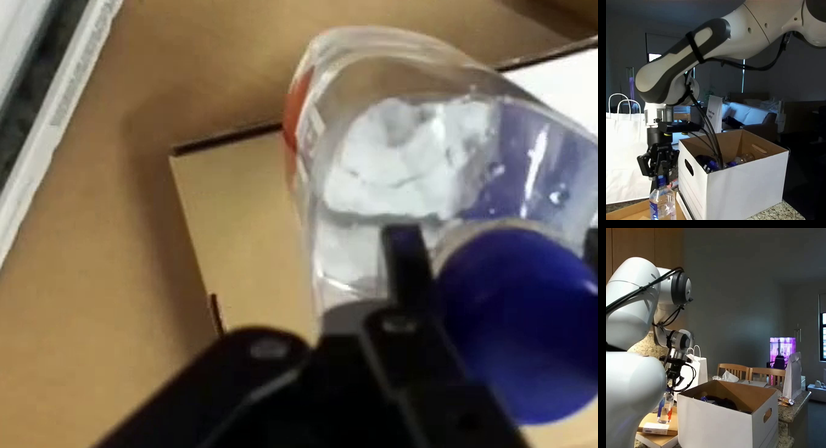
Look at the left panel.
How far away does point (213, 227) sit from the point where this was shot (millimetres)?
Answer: 357
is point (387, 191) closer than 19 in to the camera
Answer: Yes.
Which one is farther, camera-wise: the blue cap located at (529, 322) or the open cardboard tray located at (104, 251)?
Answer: open cardboard tray
